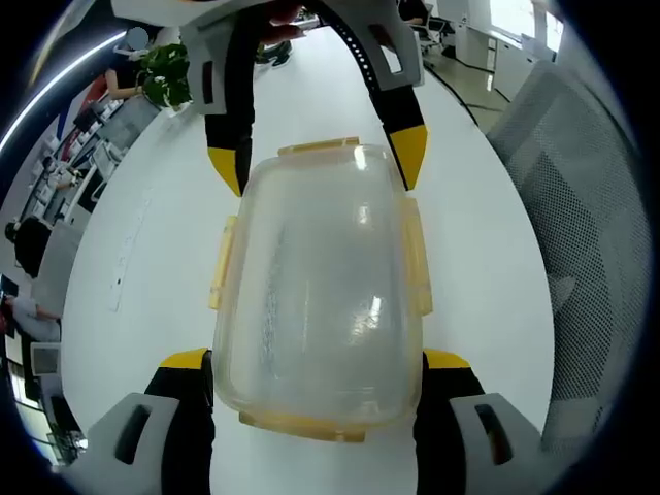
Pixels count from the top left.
estimated depth of the spot at pixel (486, 174)	19.1 cm
the spot at pixel (312, 171) z-depth	15.6 cm
distant one of the spot at pixel (223, 176), the spot at pixel (356, 118)	the spot at pixel (356, 118)
distance from camera to the spot at pixel (462, 144)	21.7 cm
viewer distance to the spot at pixel (374, 143)	24.6 cm
the spot at pixel (238, 305) depth from viewpoint	11.7 cm
true distance the spot at pixel (462, 144) to the spot at pixel (374, 143)	11.9 cm
